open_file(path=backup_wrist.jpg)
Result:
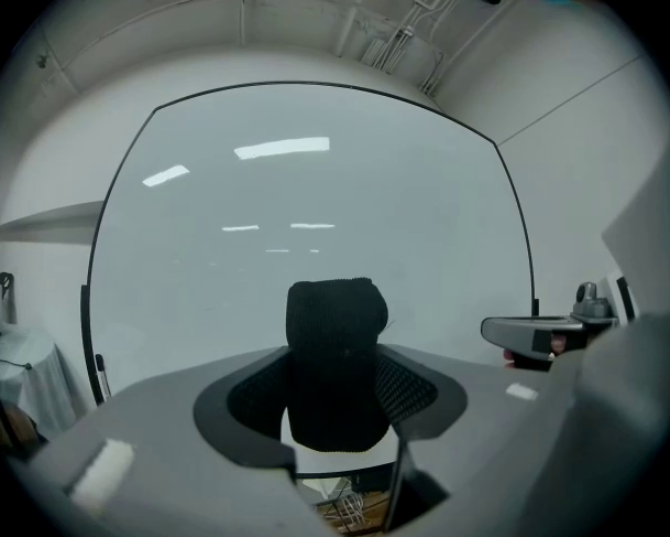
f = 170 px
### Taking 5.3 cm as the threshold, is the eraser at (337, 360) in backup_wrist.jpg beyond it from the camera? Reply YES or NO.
YES

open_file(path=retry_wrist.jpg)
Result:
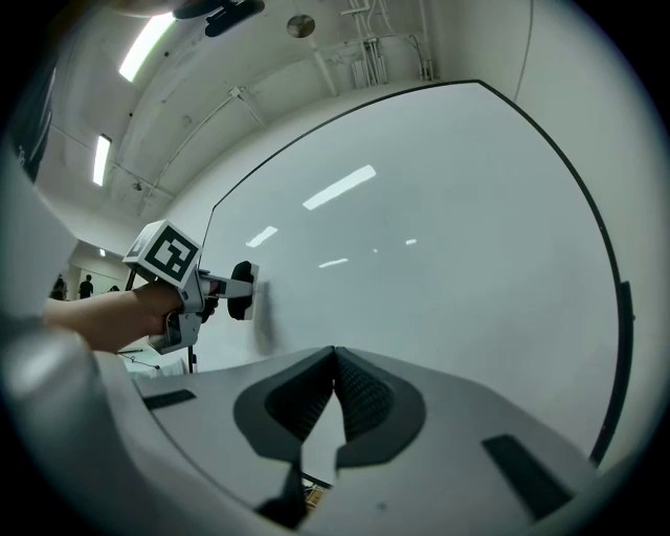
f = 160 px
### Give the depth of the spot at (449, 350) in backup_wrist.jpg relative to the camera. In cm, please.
25.5 cm

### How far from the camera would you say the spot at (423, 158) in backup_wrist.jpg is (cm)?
31.2 cm

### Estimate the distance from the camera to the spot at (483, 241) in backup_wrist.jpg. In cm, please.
29.7 cm

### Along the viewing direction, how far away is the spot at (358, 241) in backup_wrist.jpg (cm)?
27.5 cm

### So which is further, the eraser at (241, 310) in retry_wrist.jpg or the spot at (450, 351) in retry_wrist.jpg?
The eraser at (241, 310) in retry_wrist.jpg

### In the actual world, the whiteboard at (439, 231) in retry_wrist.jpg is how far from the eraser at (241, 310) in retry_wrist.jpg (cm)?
35.7 cm

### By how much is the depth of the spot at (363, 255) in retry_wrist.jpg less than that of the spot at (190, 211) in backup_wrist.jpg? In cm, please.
4.6 cm

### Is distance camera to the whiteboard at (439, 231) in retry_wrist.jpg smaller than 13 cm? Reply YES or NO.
NO

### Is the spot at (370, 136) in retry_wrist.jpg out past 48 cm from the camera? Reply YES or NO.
NO

